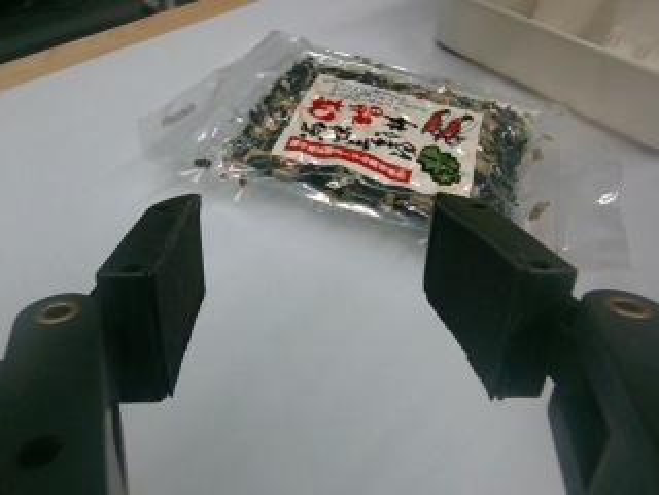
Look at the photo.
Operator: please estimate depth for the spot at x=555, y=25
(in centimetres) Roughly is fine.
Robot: 40 cm.
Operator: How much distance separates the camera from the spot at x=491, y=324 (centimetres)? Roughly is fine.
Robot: 9 cm.
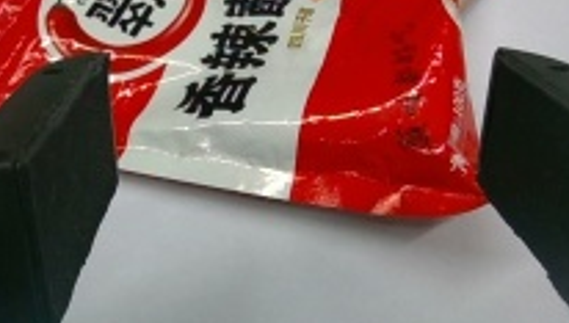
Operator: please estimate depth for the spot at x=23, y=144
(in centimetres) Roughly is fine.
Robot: 8 cm.
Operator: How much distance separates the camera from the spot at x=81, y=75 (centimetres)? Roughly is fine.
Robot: 10 cm.
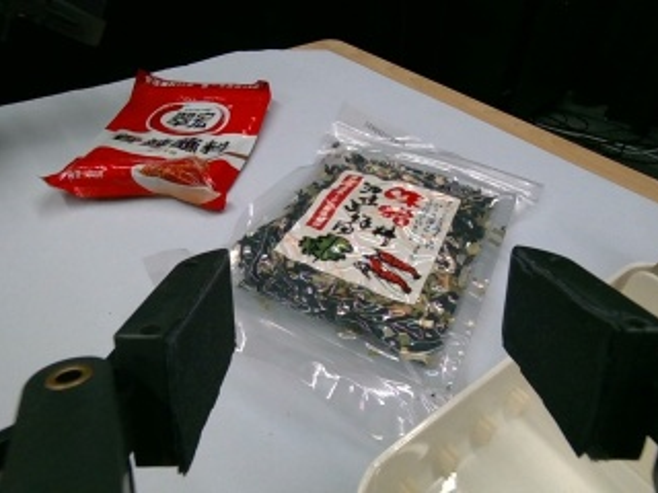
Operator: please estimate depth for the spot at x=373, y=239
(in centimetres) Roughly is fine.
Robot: 31 cm.
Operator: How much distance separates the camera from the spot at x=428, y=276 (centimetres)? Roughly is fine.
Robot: 29 cm.
